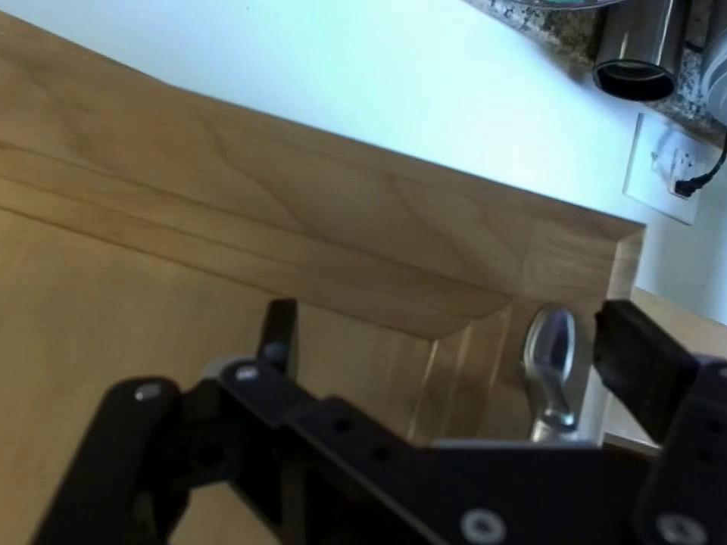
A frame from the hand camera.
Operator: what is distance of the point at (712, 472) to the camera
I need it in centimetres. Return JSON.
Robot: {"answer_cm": 8.3}
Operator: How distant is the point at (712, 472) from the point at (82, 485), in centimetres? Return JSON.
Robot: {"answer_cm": 9.3}
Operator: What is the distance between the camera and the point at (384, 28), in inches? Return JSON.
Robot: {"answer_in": 25.7}
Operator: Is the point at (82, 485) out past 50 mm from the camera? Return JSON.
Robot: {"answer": true}
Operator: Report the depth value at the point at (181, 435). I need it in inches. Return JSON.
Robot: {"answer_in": 4.3}
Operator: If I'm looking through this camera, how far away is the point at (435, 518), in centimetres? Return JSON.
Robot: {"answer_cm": 7.1}
